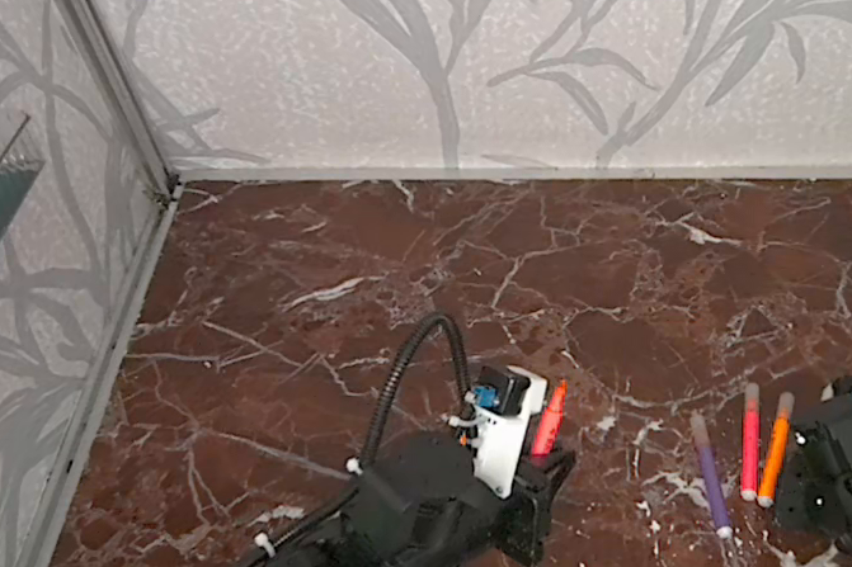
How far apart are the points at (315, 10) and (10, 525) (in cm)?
63.9
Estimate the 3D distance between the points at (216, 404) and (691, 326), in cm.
53.8
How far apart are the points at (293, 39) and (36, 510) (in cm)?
59.4
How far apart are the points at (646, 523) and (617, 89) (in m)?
0.536
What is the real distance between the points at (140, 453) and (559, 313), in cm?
47.7
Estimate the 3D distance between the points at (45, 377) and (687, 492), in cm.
70.5
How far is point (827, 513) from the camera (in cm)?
78.9
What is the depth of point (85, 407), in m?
1.069
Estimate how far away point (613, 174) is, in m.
1.266
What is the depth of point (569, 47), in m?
1.134
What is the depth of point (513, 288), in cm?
112.6
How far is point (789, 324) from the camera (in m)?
1.088
